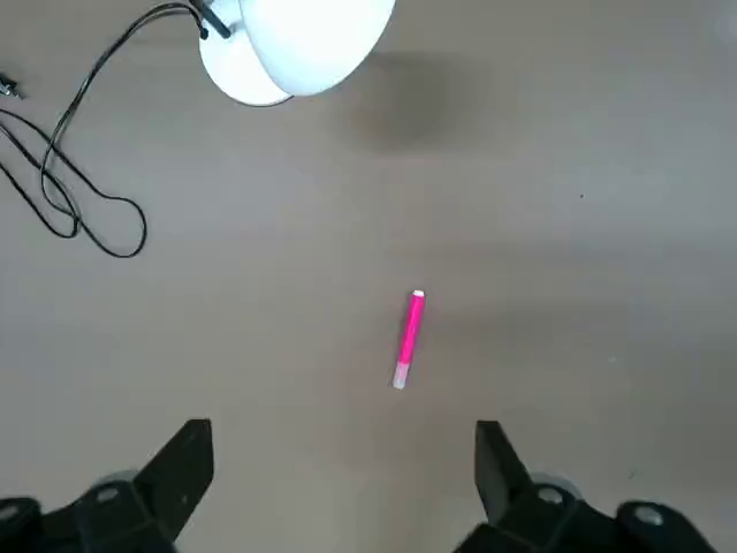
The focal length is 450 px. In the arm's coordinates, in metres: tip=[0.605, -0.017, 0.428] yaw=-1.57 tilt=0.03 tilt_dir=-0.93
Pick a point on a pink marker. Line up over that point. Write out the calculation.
Pink marker: at (418, 296)
Going straight down, the gripper lands at: (361, 286)
Error right in the picture: about 0.074 m
Error up in the picture: about -0.012 m
Picture right, in the arm's axes = (cos(yaw), sin(yaw)) = (cos(-1.57), sin(-1.57)) = (0.001, -1.000)
Picture up, in the arm's axes = (-sin(yaw), cos(yaw)) = (1.000, 0.001)
Move = error right * picture right + error up * picture up = 0.074 * (0.001, -1.000) + (-0.012) * (1.000, 0.001) = (-0.012, -0.074) m
Target = tip + move = (0.605, -0.017) + (-0.012, -0.074) = (0.593, -0.091) m
Length of the move = sqrt((-0.012)^2 + (-0.074)^2) = 0.075 m
Already lined up (within 0.02 m)? 0.075 >= 0.02, so no
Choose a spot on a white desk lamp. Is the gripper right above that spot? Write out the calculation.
White desk lamp: at (288, 48)
Going straight down, the gripper lands at: (361, 286)
Error right in the picture: about -0.042 m
Error up in the picture: about 0.185 m
Picture right, in the arm's axes = (cos(yaw), sin(yaw)) = (cos(-1.57), sin(-1.57)) = (0.001, -1.000)
Picture up, in the arm's axes = (-sin(yaw), cos(yaw)) = (1.000, 0.001)
Move = error right * picture right + error up * picture up = -0.042 * (0.001, -1.000) + 0.185 * (1.000, 0.001) = (0.185, 0.042) m
Target = tip + move = (0.605, -0.017) + (0.185, 0.042) = (0.790, 0.025) m
Length of the move = sqrt(0.185^2 + 0.042^2) = 0.190 m
Lined up (within 0.02 m)? 0.190 >= 0.02, so no
